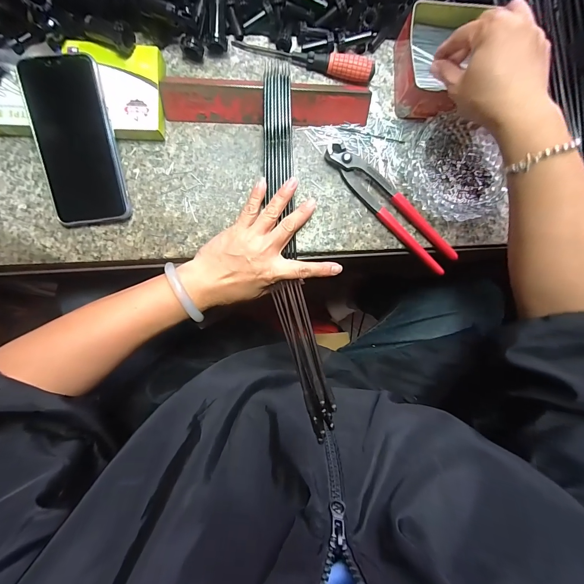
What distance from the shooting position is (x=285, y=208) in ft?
1.09

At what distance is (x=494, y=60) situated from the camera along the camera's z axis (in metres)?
0.25

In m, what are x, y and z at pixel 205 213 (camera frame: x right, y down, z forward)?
(-0.098, -0.089, 0.332)

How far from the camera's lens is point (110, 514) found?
0.562ft

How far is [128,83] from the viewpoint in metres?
0.30

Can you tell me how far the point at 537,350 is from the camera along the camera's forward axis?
24.2 centimetres

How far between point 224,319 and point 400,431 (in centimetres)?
41.5

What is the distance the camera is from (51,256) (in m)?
0.32

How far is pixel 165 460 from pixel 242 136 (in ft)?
1.08

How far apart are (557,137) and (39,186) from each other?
0.50 m

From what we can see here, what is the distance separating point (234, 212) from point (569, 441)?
1.147ft

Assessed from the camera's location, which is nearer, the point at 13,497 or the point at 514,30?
the point at 13,497

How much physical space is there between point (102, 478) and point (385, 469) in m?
0.19

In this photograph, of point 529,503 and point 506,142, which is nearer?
point 529,503

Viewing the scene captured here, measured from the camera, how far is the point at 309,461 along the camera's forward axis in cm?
20.5

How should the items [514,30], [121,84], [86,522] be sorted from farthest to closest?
[121,84] → [514,30] → [86,522]

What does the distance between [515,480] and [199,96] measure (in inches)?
17.08

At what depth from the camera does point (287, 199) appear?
31.9cm

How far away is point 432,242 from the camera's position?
13.96 inches

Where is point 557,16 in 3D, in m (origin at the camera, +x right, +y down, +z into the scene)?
(0.314, -0.326, 0.344)

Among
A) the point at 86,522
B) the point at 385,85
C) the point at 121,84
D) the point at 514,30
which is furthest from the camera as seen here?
the point at 385,85

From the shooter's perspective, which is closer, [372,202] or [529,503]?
[529,503]

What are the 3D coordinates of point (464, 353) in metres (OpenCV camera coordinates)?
(0.258, 0.093, 0.437)
